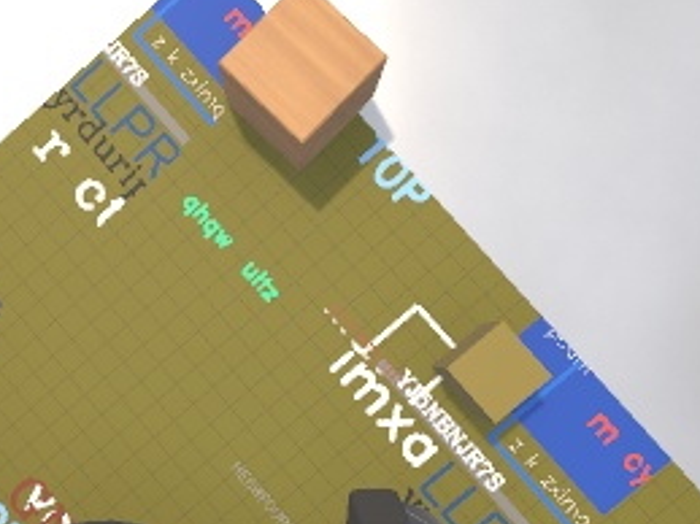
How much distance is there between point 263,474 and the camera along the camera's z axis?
222 millimetres

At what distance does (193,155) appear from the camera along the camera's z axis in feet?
0.758

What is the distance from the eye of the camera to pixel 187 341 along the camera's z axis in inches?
8.82

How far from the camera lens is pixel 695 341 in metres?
0.240

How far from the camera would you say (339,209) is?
234mm

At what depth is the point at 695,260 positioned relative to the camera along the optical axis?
0.243m

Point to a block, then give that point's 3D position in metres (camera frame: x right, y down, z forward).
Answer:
(301, 74), at (-0.015, -0.051, 0.203)

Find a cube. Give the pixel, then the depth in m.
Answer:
(493, 371), 0.212 m

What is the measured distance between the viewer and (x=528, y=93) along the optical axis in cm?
24.4

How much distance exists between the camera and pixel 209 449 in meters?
0.221
